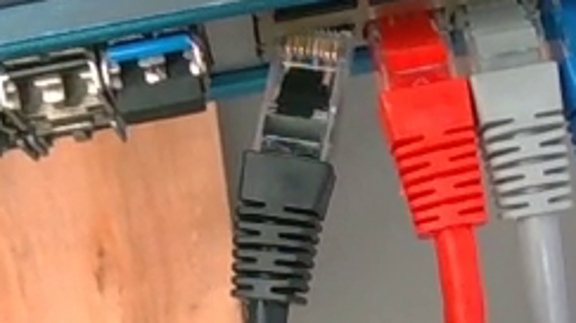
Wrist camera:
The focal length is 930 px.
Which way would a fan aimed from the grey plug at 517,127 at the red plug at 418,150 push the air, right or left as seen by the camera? Left
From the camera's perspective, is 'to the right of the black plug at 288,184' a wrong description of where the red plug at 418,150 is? No
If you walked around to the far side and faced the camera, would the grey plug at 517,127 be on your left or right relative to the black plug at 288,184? Left
